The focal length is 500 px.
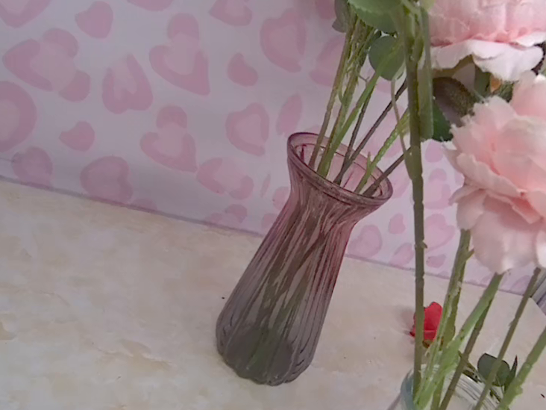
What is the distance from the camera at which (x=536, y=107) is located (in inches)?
6.22

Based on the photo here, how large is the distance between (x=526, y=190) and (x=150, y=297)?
45.1 cm

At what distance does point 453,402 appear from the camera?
261mm

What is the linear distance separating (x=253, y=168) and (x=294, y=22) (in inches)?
7.01

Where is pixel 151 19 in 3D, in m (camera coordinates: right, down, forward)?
(-0.121, -0.178, 0.616)

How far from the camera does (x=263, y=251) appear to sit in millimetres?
468

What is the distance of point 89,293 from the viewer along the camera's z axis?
1.717 ft

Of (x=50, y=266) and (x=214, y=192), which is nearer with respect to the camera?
(x=50, y=266)

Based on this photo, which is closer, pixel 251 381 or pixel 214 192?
pixel 251 381

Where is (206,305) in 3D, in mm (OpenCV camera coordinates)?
(-70, 107, 565)

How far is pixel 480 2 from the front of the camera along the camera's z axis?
0.205 m

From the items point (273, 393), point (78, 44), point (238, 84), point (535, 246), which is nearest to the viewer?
point (535, 246)

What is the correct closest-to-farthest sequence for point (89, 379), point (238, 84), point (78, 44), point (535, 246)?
point (535, 246), point (89, 379), point (78, 44), point (238, 84)

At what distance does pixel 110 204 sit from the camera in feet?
2.178

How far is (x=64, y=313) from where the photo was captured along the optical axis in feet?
1.617

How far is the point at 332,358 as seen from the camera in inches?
22.00

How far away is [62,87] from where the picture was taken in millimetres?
632

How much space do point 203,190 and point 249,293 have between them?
10.55 inches

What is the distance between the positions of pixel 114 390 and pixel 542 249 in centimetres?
38.2

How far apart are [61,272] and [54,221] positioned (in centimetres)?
8.2

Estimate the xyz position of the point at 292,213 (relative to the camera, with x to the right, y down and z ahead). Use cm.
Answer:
(1.9, 1.0, 43.8)

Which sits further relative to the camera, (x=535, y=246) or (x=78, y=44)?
(x=78, y=44)

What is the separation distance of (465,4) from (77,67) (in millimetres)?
506
